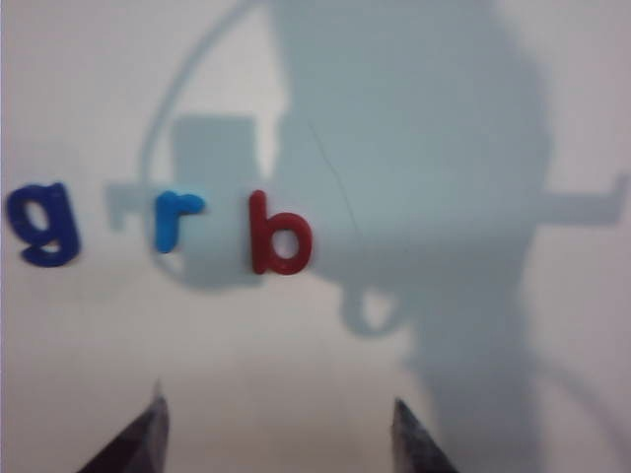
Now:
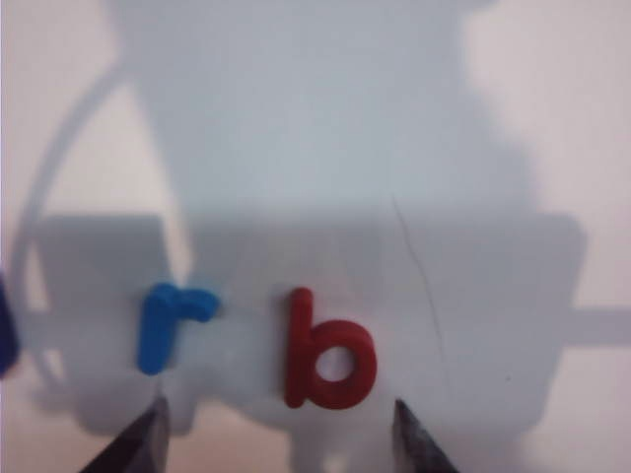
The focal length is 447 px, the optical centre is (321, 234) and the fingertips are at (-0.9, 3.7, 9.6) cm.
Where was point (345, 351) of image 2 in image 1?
[291, 234]
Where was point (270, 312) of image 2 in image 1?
[239, 209]
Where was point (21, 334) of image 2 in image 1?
[81, 231]
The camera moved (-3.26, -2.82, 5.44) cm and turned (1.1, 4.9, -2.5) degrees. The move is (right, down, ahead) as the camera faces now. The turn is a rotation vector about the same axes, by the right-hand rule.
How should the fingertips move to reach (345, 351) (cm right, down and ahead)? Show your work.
Same point in image 1: (291, 234)
Lens distortion: small
Corrected for the turn = (291, 234) rotated by (-1.1, -4.9, 2.5) degrees = (252, 240)
Shift in y = 240 - 351 = -111 px
Pixels from centre = 240 - 234 = 6 px
Depth = (focal length * move down - pixels from centre * move ahead) / shift = (447 * (-2.82) - 6 * 5.44) / (-111) = (-1260.54 - 32.64) / (-111) = -1293.18 / (-111) = 11.7 cm
Right of the camera = (x - centre x) * depth / focal length = (345 - 321) * 11.7 / 447 = 0.6 cm
Down from the camera = (y - centre y) * depth / focal length = (351 - 234) * 11.7 / 447 = 3.1 cm
From the fingertips = (right, down, depth) - fingertips = (0.6, 3.1, 11.7) - (-0.9, 3.7, 9.6) = (1.5, -0.6, 2.1) cm
Would closing now pinch that exact spot? no
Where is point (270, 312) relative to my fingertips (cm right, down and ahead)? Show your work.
Same point in image 1: (239, 209)
Lens distortion: small
Corrected for the turn = (239, 209) rotated by (-1.1, -4.9, 2.5) degrees = (200, 213)
Shift in y = 213 - 312 = -99 px
Pixels from centre = 213 - 234 = -21 px
Depth = (focal length * move down - pixels from centre * move ahead) / shift = (447 * (-2.82) - (-21) * 5.44) / (-99) = (-1260.54 - (-114.24)) / (-99) = -1146.3 / (-99) = 11.6 cm
Right of the camera = (x - centre x) * depth / focal length = (270 - 321) * 11.6 / 447 = -1.3 cm
Down from the camera = (y - centre y) * depth / focal length = (312 - 234) * 11.6 / 447 = 2.0 cm
From the fingertips = (right, down, depth) - fingertips = (-1.3, 2.0, 11.6) - (-0.9, 3.7, 9.6) = (-0.4, -1.7, 2.0) cm
Would closing now pinch that exact spot? no
